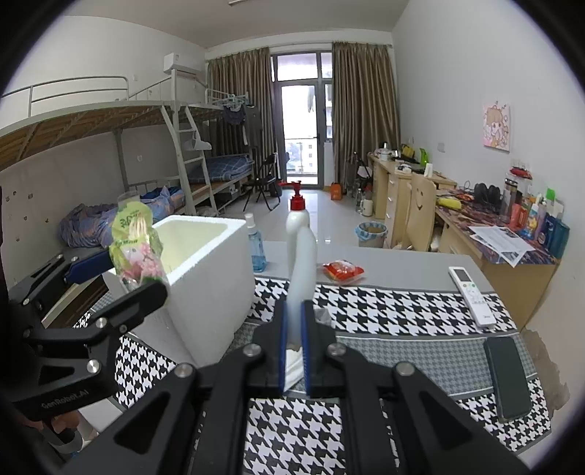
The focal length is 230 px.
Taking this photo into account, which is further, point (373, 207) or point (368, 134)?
point (368, 134)

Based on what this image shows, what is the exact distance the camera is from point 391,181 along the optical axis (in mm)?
1812

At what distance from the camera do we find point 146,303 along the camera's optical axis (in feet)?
0.356

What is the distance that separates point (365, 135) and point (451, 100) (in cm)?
202.0

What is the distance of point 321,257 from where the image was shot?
0.534 metres

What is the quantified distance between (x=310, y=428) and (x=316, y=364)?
0.689 feet

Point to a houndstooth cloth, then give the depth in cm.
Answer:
(384, 307), 37.5 cm

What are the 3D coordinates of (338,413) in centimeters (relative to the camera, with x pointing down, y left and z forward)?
(20.1, -5.5, 21.6)

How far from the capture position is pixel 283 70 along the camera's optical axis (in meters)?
3.067

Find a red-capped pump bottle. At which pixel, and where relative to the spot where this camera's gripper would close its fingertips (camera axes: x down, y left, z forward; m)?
(297, 216), offset (-0.094, -0.006, 0.262)

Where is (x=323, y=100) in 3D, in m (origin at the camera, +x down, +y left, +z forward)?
(-2.549, -0.525, 3.221)

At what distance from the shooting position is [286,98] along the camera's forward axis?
3.324 m

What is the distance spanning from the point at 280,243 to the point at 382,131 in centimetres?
352.8

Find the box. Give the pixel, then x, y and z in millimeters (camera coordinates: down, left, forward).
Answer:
[208,263], at (17, 99, 248)

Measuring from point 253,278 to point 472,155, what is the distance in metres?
1.790

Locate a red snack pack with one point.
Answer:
(342, 272)

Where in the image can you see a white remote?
(471, 292)

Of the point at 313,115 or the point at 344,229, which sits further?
the point at 313,115

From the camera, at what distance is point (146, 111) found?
4.868 feet

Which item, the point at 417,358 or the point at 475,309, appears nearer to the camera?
the point at 417,358

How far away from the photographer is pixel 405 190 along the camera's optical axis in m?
1.599

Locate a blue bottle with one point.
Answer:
[255, 244]

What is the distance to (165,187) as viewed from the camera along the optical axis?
1.577 m
